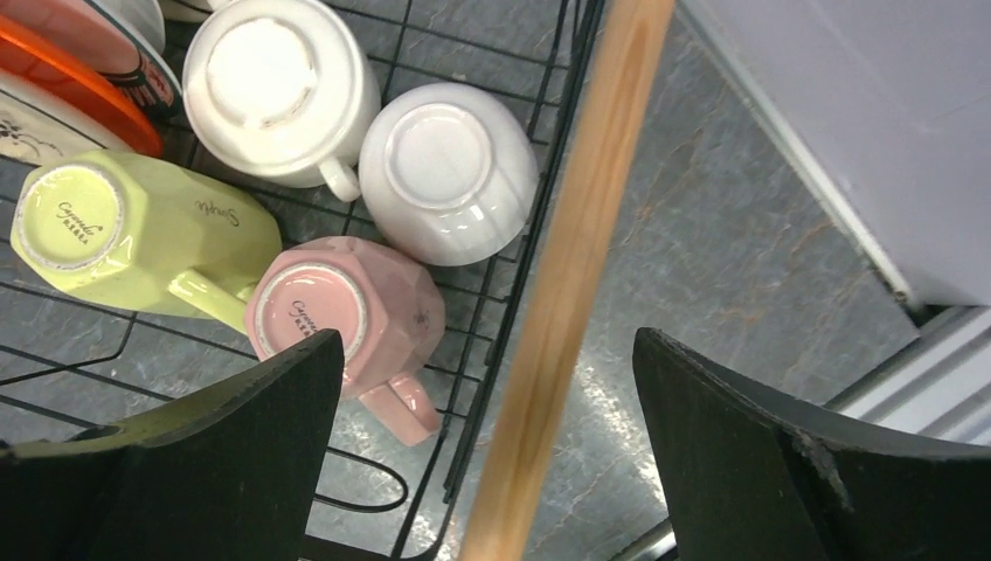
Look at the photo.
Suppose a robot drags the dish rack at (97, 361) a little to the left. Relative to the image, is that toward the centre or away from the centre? away from the centre
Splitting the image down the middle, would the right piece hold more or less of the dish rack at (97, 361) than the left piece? less
